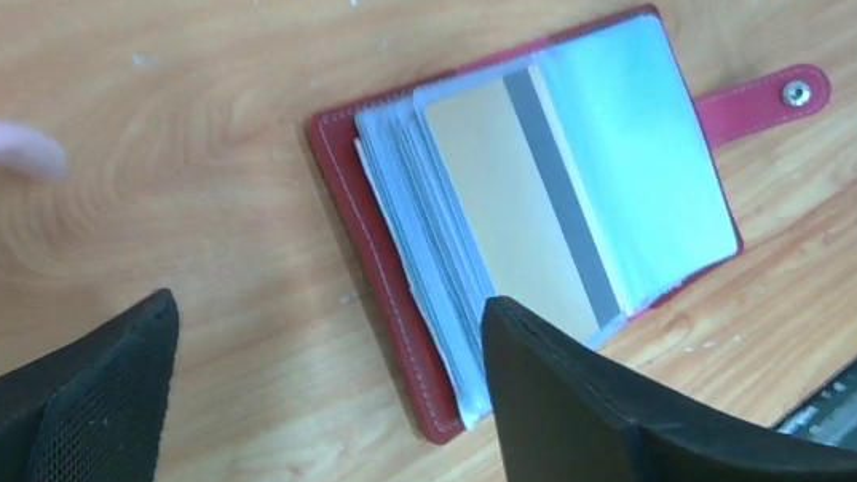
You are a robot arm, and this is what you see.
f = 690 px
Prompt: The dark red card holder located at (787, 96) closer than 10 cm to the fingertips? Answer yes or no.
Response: no

